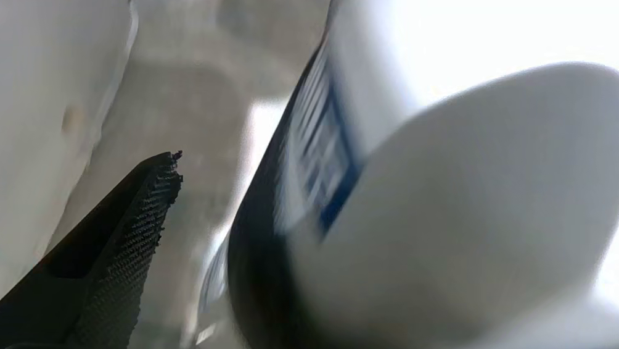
Operator: Could you figure out which of pixel (127,7) and pixel (58,160) is farther away? Answer in JSON.
Robot: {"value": "pixel (127,7)"}
Operator: Tell me: pixel (260,5) or pixel (211,172), which is nearer the camera? Answer in JSON.
Robot: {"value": "pixel (211,172)"}
Operator: Looking at this photo, is pixel (61,173) or pixel (129,107) farther from where the picture was taken? Answer in JSON.
Robot: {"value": "pixel (129,107)"}
Operator: Give the depth of pixel (184,268) relative to the camera. (Unit: cm) Answer in JSON.
Robot: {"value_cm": 25.6}
Operator: Determine the distance from pixel (211,172) to pixel (61,173). (Unit: cm) Answer in JSON.
Robot: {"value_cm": 9.9}
Operator: Please compute the straight-line distance between pixel (129,107) and pixel (184,268). (Unit: cm) Answer in JSON.
Robot: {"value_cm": 13.1}
